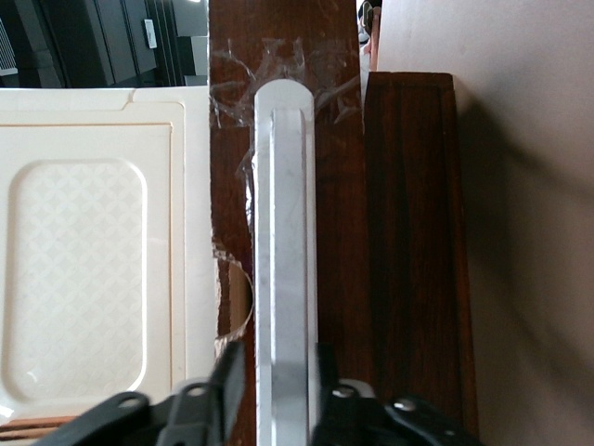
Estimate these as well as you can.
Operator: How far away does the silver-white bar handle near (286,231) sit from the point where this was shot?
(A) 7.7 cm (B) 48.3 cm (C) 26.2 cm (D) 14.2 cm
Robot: D
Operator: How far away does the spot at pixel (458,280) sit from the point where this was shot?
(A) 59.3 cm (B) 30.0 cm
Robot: B
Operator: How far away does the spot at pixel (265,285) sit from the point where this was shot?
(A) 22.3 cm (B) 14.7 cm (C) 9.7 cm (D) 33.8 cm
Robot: B
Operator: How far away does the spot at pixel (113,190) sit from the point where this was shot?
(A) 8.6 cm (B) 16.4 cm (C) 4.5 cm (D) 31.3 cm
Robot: D
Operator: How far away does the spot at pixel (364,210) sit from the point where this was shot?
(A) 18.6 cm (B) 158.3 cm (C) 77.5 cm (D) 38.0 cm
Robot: A
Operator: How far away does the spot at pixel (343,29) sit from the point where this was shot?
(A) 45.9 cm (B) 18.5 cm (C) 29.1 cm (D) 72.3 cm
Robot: B
